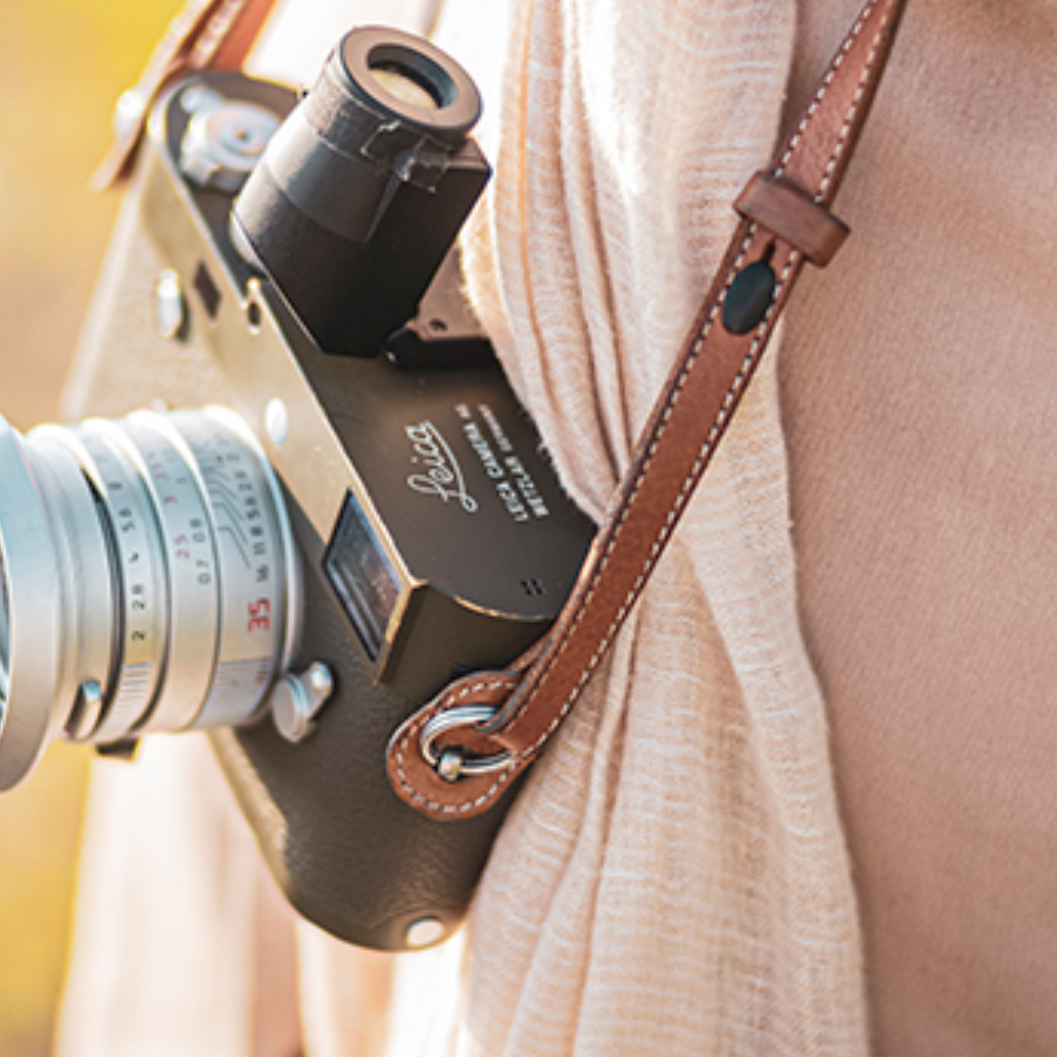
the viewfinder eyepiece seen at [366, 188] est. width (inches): 1.2
